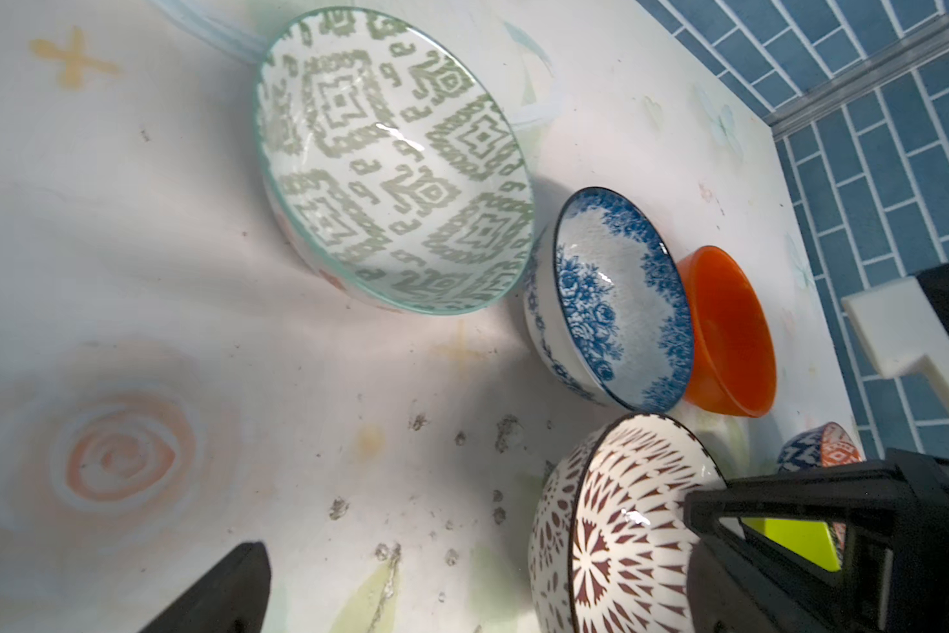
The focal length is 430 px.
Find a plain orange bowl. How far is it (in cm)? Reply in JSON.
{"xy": [737, 346], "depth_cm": 31.5}
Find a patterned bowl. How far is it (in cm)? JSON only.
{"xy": [608, 319], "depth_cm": 26.5}
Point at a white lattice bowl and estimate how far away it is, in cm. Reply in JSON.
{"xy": [612, 540], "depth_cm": 21.4}
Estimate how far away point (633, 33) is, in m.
0.489
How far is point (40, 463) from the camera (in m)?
0.125
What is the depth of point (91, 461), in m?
0.132
